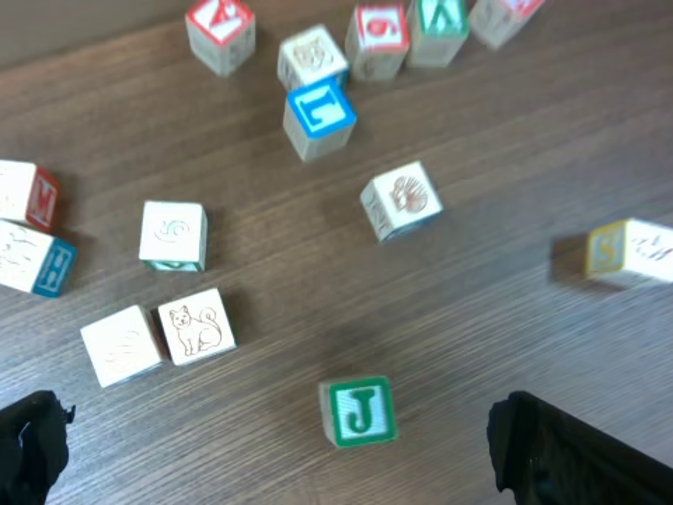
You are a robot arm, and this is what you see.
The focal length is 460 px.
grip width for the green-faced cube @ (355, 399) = 3.4 cm
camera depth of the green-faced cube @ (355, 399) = 21.7 cm
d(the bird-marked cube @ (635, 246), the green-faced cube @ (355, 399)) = 17.7 cm
